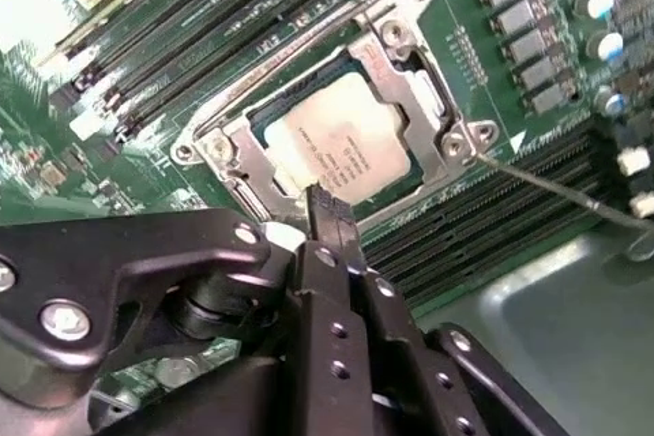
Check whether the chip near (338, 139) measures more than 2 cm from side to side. yes
